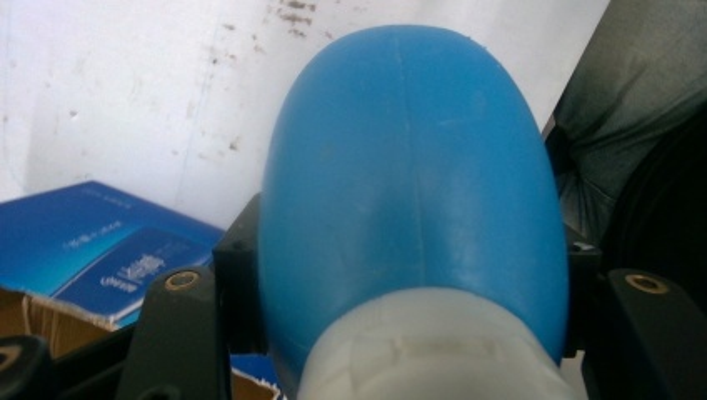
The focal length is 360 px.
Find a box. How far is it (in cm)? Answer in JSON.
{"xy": [92, 240], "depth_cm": 26.7}
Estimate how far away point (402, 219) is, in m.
0.067
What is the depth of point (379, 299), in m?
0.061
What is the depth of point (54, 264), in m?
0.231
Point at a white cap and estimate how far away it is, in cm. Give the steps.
Pixel: (427, 344)
Opposite edges: (315, 344), (539, 344)
Size in pixels = 539 - 315 = 224 px
Actual size ≈ 3.4 cm
Depth = focal length · actual size / size in pixels = 360 · 3.4 / 224 = 5.5 cm
